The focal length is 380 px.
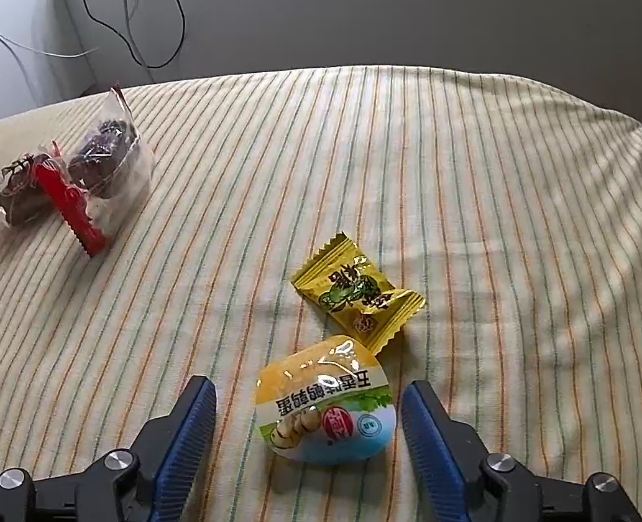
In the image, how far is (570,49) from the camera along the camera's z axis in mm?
441

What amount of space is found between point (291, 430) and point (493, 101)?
0.24m

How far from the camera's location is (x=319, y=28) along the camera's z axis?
516mm

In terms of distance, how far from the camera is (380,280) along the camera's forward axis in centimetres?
13.8

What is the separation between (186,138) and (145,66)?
523mm

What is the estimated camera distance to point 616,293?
5.37 inches

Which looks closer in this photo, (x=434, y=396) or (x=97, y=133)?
(x=434, y=396)

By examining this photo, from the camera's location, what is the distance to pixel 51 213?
0.19 m

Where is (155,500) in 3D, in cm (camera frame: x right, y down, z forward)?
(-3.3, 4.7, 6.0)

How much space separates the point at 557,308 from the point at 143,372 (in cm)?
16.5

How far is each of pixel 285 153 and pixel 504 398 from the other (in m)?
0.16

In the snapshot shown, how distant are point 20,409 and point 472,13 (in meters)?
0.65

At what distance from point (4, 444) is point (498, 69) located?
0.69m

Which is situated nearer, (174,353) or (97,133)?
(174,353)

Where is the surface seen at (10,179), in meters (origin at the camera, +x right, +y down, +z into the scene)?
(-0.183, -0.053, 0.170)

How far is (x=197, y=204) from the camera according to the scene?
0.18 metres

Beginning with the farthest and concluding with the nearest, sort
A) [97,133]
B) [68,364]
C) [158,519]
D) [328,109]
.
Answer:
1. [328,109]
2. [97,133]
3. [68,364]
4. [158,519]

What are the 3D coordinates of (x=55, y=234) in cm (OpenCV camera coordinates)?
(-15.0, -1.8, 18.0)

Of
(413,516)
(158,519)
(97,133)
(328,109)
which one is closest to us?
(158,519)

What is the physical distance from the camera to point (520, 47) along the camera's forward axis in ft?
1.54

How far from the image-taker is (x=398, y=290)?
133mm

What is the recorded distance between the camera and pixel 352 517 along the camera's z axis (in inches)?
3.73

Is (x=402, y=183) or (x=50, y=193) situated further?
(x=402, y=183)
